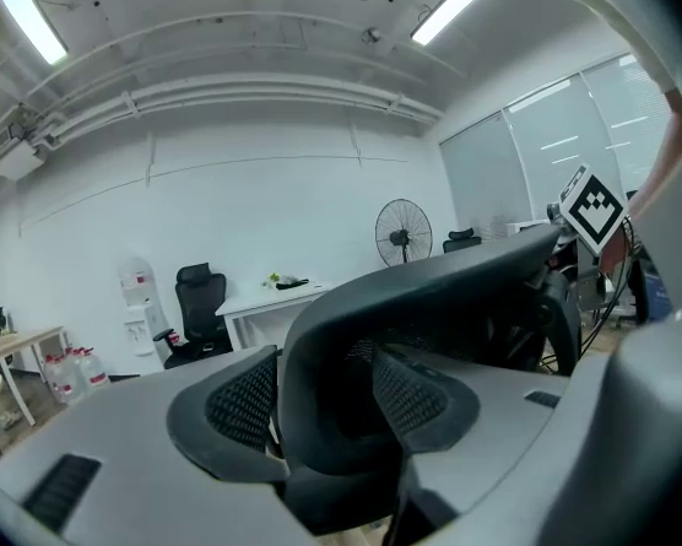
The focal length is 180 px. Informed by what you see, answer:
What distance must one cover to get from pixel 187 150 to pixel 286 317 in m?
2.26

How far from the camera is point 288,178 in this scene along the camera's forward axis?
1.92 meters

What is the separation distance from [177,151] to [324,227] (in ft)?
6.50

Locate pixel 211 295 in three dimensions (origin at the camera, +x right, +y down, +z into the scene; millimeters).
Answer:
(-1237, 233, 1558)

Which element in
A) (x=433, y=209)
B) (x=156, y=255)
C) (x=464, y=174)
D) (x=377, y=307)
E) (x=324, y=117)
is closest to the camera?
(x=377, y=307)

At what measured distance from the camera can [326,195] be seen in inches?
83.09

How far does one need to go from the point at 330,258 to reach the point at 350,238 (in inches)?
13.98

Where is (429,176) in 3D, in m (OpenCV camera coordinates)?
(1.575, -1.658, 2.842)

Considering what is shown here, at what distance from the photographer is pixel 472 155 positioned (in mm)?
2142

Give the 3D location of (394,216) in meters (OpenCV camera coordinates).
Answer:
(0.617, -0.640, 2.038)

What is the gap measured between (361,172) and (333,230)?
0.94 m

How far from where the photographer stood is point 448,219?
2823 millimetres

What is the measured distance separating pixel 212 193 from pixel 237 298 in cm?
115.4

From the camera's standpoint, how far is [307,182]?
2011mm

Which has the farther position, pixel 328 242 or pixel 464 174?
pixel 464 174

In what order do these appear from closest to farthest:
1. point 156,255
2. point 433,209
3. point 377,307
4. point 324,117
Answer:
1. point 377,307
2. point 156,255
3. point 324,117
4. point 433,209

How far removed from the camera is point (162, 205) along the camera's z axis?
138.7cm

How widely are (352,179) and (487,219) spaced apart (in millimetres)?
2031

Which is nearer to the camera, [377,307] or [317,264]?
[377,307]

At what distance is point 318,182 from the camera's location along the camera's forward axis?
2.07m

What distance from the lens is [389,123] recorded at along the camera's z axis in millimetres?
2524

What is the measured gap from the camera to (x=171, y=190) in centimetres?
141.2

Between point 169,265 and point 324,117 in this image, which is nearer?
point 169,265
